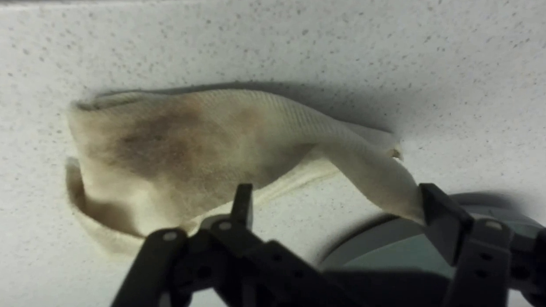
Identify the one closer to the camera: the point at (x=89, y=173) or the point at (x=526, y=130).
Answer:
The point at (x=89, y=173).
Checking: how far is the point at (x=154, y=70) from my camera right now?
Answer:
Roughly 160 mm.
Next, the distance between the point at (x=445, y=97) and the point at (x=526, y=130).
Answer:
Roughly 87 mm.
Pick the farther one: the point at (x=111, y=96) or the point at (x=445, y=97).
Answer:
The point at (x=445, y=97).
From this vantage point, how far off is the point at (x=336, y=42)?
Answer:
Roughly 162 mm.
what's the real distance the point at (x=336, y=42) to the point at (x=111, y=96)
Answer:
Roughly 118 mm.
